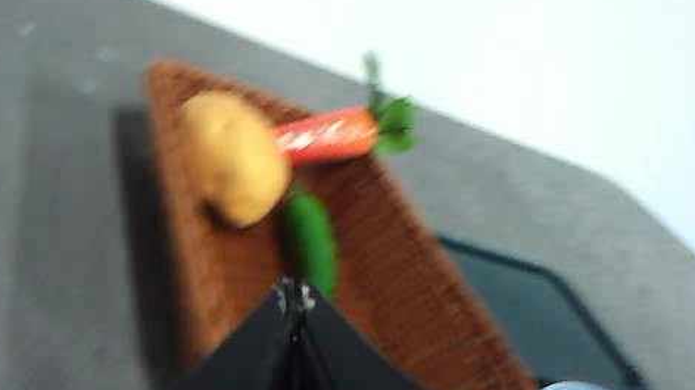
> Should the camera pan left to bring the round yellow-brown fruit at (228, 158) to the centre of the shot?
yes
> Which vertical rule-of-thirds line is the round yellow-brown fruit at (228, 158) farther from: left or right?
right
